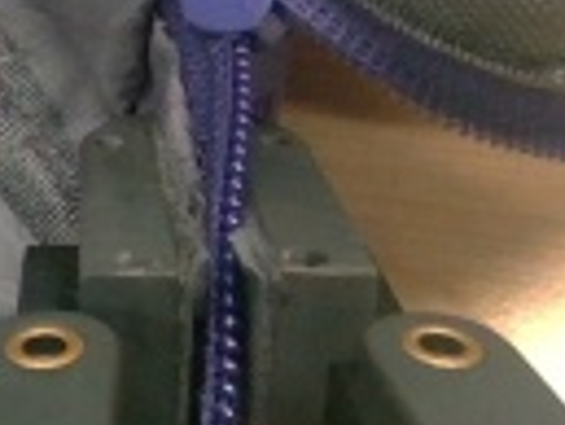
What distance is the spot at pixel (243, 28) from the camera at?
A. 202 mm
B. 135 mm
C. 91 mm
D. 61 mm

C

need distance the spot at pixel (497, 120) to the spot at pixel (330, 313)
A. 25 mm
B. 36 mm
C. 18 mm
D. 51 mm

B

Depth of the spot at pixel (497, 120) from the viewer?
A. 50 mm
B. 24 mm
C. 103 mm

C

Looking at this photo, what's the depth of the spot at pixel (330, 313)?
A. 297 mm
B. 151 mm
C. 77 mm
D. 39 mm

C

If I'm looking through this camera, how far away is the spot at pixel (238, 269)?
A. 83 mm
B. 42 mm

A

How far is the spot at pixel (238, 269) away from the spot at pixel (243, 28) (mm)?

24 mm

